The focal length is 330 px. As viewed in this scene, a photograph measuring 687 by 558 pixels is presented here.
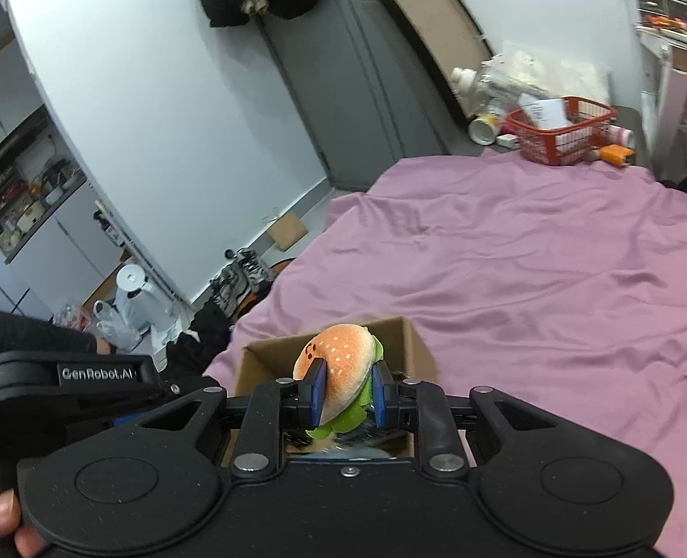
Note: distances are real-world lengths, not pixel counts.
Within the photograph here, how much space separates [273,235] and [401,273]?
3.602 ft

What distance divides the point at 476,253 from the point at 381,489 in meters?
0.36

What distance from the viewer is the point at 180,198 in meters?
1.17

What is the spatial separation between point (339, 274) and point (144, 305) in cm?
109.7

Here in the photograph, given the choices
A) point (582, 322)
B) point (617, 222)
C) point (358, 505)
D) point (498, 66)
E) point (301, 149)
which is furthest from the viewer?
point (301, 149)

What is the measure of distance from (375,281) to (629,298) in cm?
30.0

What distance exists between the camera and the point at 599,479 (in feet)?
0.13

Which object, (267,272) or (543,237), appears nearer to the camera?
(543,237)

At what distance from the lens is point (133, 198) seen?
1.03 metres

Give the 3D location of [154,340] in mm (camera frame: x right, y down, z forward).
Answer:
(-801, 257, 1232)

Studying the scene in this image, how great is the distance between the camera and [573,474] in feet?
0.14

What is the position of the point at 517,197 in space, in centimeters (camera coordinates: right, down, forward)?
(24.0, -11.4, 40.8)

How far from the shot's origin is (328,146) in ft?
4.93

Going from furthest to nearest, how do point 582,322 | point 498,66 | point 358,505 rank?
point 498,66 → point 582,322 → point 358,505

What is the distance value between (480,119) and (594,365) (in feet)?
1.89

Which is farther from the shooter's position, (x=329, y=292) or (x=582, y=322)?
(x=329, y=292)

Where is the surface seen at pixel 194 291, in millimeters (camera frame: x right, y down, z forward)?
(-627, 51, 1302)

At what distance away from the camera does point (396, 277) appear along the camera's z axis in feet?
1.32

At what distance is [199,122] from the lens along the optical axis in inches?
44.27

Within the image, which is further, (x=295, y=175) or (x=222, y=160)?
(x=295, y=175)

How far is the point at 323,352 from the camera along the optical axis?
5.61 inches

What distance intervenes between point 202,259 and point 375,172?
2.747 ft

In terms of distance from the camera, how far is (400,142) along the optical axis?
1.23m
